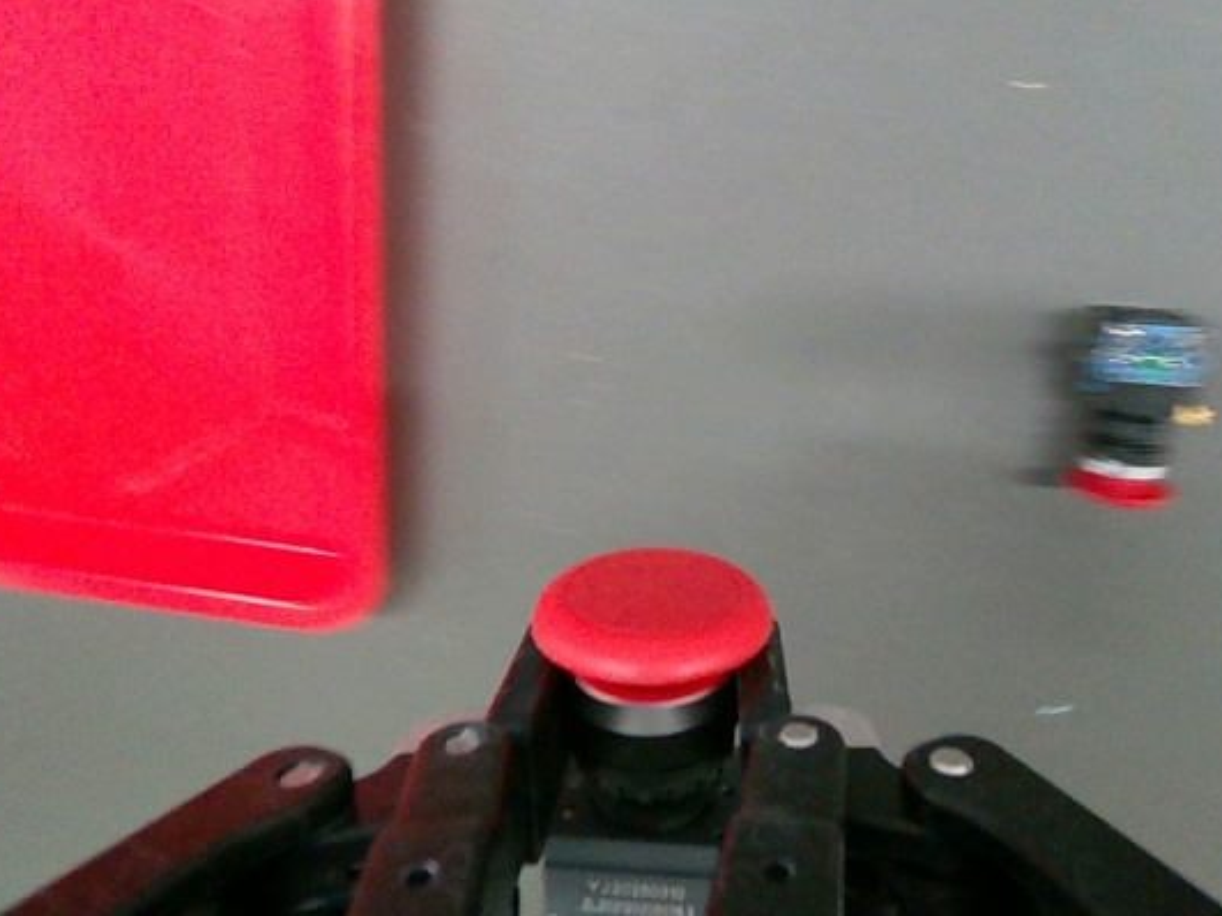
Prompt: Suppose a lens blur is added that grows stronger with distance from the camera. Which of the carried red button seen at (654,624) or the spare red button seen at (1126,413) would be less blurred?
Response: the carried red button

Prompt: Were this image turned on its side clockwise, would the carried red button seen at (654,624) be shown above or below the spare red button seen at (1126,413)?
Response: above

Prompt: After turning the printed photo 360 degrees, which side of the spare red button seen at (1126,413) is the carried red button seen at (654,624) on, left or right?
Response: left

